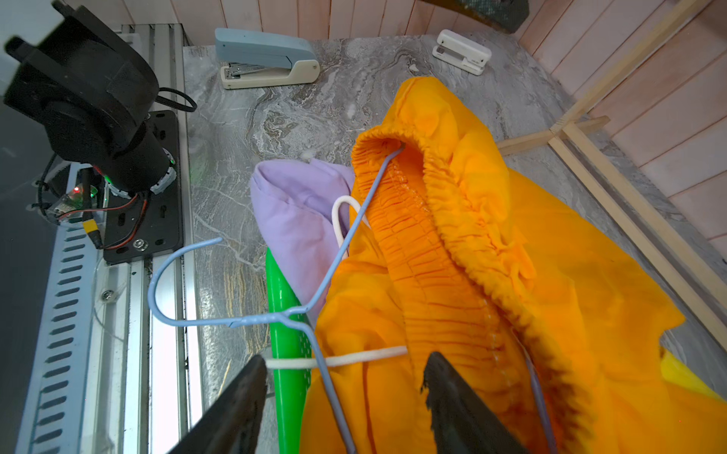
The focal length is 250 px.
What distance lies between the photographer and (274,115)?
381mm

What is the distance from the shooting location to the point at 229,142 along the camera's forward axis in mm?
349

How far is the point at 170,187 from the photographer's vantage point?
11.72 inches

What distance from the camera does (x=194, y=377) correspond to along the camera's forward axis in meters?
0.229

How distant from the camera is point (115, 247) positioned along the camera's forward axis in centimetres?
25.8

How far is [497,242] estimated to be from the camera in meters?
0.152

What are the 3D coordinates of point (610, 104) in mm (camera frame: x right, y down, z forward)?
(509, -216, 491)

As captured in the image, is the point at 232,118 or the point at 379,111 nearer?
the point at 232,118

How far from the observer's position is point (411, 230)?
177mm

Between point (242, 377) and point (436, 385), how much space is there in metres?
0.063

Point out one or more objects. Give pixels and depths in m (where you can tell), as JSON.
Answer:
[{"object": "blue-grey stapler", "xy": [267, 59], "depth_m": 0.377}, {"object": "white cord", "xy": [354, 358]}, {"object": "blue hanger", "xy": [252, 320]}, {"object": "orange shorts", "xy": [491, 275], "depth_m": 0.141}, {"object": "white stapler", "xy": [462, 52], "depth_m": 0.487}]

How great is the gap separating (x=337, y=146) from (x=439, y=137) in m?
0.209

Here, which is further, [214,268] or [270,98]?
[270,98]

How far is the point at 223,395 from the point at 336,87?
448 millimetres

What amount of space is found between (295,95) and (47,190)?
12.64 inches

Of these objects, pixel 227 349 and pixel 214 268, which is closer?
pixel 227 349

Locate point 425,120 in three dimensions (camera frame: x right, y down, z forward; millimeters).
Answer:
(58, -73, 191)

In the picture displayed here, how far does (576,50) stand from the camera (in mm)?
524
